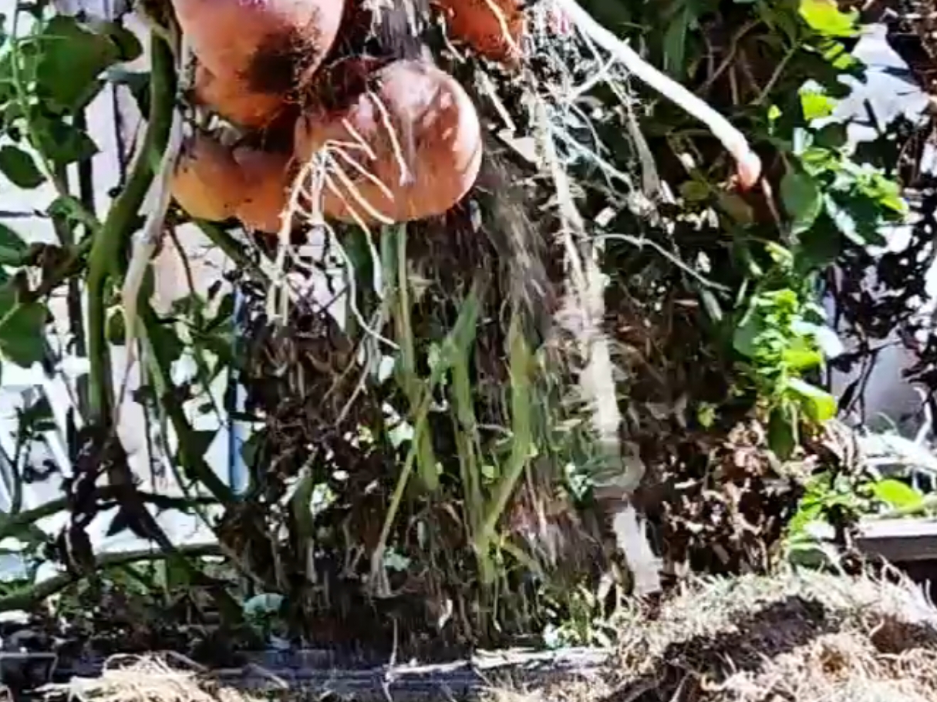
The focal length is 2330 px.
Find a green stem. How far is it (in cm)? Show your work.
Location: (122, 231)
Edge pixels: (86, 418), (166, 41)
Apparent span = sqrt((166 - 86)^2 + (418 - 41)^2) = 385 px
Real span ≈ 19.1 cm
Distance = focal length * real span / apparent span = 2330 * 19.1 / 385 = 115.6 cm
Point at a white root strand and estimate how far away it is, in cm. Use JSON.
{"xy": [655, 79], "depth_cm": 107.8}
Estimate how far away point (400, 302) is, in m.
1.126
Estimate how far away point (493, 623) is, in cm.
120.7
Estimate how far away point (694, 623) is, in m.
1.119
